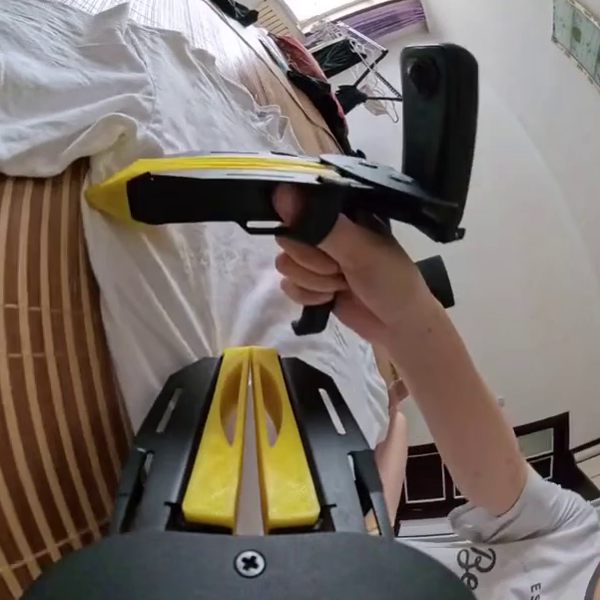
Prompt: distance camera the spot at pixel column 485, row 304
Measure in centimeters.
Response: 258.7

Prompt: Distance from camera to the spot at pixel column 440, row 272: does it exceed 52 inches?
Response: yes

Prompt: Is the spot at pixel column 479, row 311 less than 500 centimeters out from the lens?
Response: yes

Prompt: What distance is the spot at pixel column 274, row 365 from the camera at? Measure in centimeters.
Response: 11.0

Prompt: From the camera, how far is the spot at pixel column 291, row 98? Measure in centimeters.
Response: 77.1

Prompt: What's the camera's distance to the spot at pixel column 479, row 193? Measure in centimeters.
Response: 260.2

